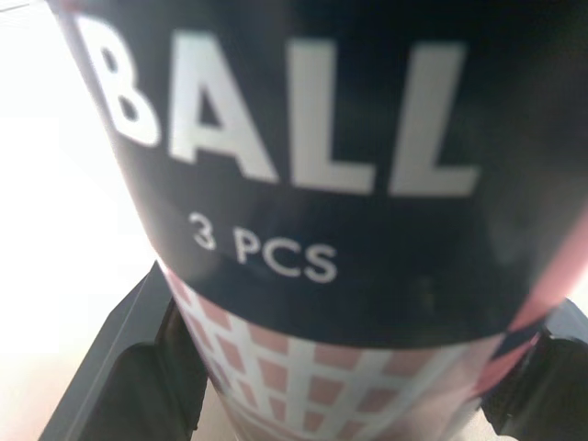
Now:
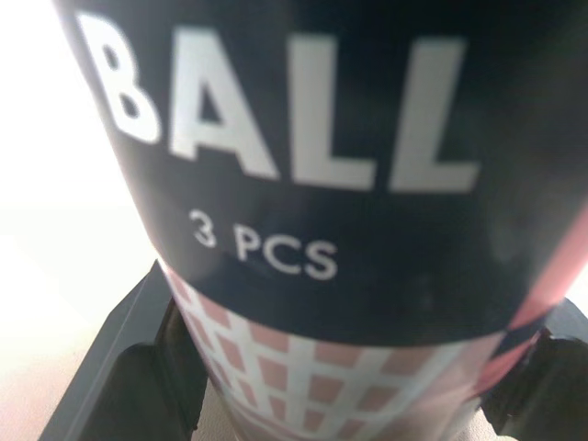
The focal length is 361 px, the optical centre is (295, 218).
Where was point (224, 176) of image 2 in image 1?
moved
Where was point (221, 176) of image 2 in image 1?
moved
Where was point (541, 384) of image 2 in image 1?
on the gripper
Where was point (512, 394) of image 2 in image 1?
on the gripper
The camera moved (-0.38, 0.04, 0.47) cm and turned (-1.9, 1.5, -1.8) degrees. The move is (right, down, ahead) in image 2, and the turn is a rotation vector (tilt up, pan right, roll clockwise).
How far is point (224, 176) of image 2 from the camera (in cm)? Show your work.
In image 1: it moved, so can't triangulate
Depth by eye ≈ 3.9 cm
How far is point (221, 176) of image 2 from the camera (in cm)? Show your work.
In image 1: it moved, so can't triangulate
Depth by eye ≈ 3.9 cm
